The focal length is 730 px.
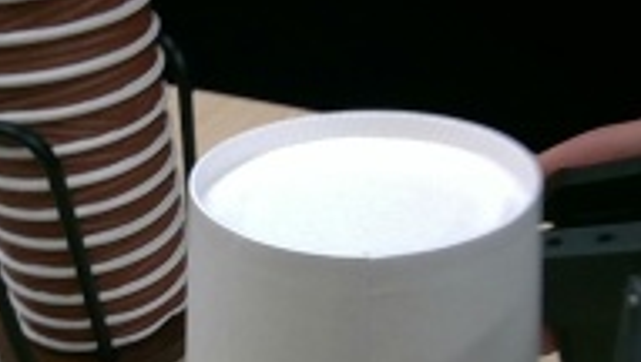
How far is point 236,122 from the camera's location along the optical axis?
512mm

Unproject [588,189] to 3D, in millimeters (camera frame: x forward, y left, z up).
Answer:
(187, -64, -3)

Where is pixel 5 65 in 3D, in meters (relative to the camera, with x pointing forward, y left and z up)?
(0.242, 0.108, 0.040)

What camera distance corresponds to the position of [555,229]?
19.1cm

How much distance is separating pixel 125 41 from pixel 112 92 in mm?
18

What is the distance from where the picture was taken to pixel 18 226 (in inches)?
10.87

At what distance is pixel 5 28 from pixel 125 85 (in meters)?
0.047

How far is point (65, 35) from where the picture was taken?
9.49 inches

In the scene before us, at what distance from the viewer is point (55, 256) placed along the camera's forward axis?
0.917 ft

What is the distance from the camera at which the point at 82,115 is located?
25.5 centimetres

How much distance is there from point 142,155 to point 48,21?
2.50 inches

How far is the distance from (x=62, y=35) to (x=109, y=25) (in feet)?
0.061

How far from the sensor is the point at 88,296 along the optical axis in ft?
0.933

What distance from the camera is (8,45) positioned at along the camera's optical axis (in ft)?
0.782

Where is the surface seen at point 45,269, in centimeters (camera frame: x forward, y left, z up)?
(28.4, 11.2, -3.6)

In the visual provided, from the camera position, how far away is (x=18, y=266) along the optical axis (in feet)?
0.942
